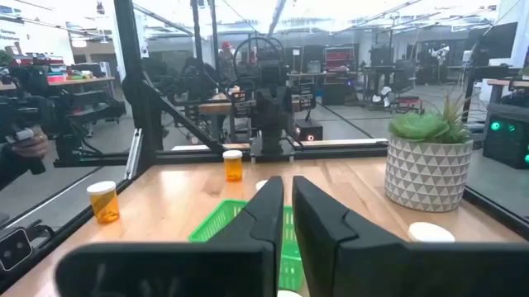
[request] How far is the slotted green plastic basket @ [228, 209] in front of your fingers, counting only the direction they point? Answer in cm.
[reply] 25.2
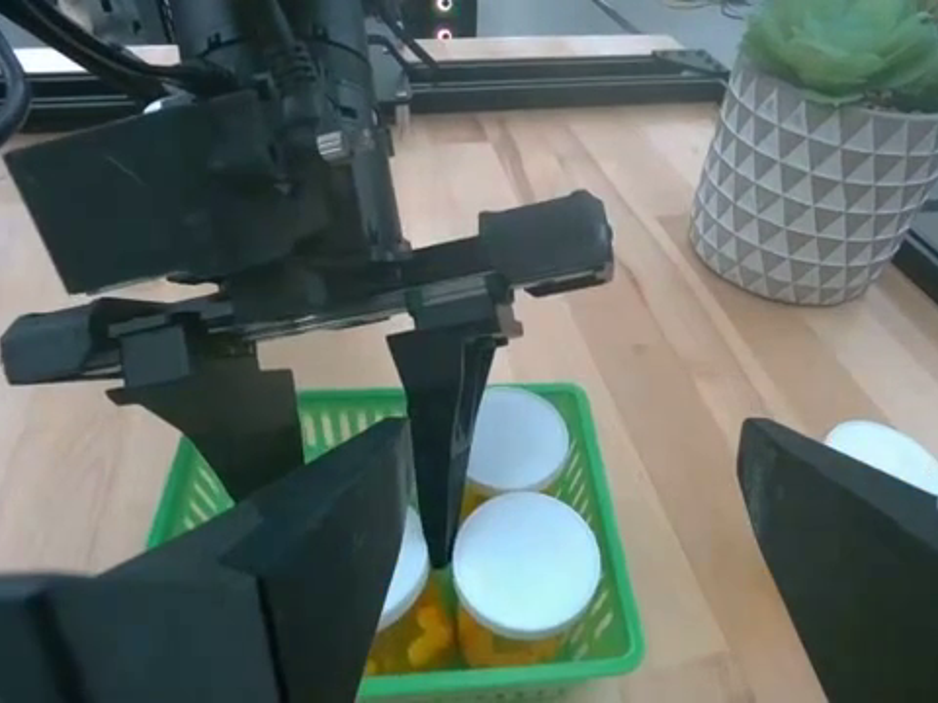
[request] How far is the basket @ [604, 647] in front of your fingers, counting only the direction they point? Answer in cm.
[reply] 5.3
